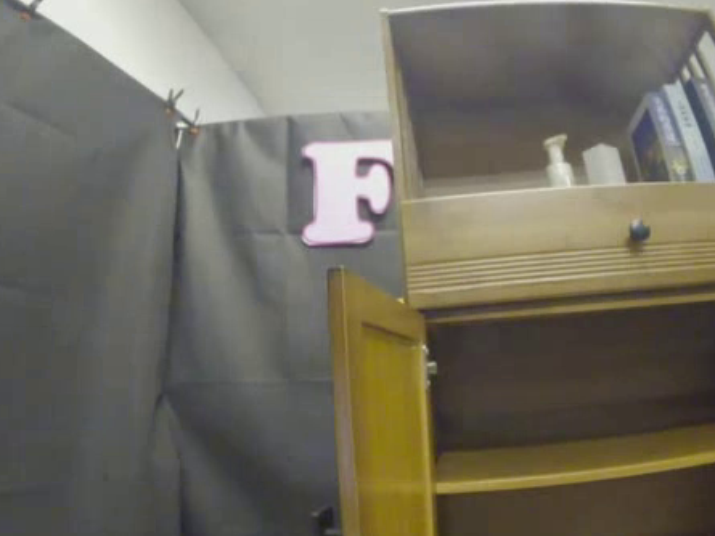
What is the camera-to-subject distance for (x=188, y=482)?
1.098m

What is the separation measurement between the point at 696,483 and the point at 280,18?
10.360ft

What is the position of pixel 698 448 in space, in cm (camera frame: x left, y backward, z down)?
(-47.2, -55.5, 27.2)

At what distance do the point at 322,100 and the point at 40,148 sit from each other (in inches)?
104.28

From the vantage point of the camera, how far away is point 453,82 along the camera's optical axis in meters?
1.062

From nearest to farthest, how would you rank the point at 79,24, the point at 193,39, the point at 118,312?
the point at 118,312 < the point at 79,24 < the point at 193,39

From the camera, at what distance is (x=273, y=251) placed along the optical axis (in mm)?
1376

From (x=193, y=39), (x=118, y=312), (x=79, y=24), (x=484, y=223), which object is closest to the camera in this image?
(x=484, y=223)

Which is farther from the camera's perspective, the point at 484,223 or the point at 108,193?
the point at 108,193

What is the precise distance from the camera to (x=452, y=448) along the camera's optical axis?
2.976 feet

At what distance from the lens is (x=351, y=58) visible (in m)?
3.053

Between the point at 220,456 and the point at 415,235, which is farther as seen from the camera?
the point at 220,456

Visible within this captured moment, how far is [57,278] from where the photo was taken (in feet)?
3.144

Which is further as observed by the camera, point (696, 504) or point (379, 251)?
point (379, 251)

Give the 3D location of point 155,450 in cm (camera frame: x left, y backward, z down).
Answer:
(46.7, -103.2, 45.6)

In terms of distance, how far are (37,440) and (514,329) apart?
944 mm

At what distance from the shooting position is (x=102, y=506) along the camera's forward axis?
2.731 feet

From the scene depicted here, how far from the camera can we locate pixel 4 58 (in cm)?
94.4

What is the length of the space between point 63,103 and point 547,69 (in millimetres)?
1161

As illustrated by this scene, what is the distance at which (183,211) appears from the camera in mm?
1425

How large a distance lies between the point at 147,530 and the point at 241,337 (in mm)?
583

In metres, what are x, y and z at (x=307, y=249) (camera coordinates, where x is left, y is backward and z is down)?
(0.134, -1.381, -0.058)

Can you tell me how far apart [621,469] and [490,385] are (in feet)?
1.316
